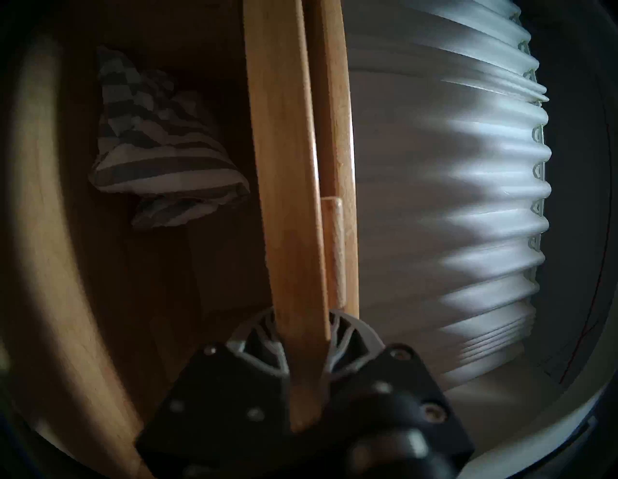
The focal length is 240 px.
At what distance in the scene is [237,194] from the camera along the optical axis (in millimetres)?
223

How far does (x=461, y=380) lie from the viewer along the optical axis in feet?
4.711

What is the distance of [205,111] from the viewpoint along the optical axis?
0.257 meters

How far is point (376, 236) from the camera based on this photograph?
1093 millimetres

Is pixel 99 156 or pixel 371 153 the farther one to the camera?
pixel 371 153

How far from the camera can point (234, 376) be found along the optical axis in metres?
0.066

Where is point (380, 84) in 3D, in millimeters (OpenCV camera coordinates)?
(320, -659, 939)

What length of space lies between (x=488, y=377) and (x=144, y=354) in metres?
2.145

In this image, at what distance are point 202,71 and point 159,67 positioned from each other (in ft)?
0.167

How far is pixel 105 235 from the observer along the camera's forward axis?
0.600 feet

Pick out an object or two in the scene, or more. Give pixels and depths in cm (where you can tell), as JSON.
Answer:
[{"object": "shirt", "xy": [160, 147], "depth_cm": 17.6}, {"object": "peg handle", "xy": [335, 251]}]

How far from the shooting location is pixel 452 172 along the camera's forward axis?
110.6 cm

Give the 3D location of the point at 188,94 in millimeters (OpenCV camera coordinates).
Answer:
(-128, -157, 235)

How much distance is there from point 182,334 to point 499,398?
200.8 centimetres

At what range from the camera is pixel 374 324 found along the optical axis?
1.164 m

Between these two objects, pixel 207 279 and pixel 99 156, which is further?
pixel 207 279

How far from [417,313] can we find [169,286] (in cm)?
125.4

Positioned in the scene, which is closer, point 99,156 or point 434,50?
point 99,156
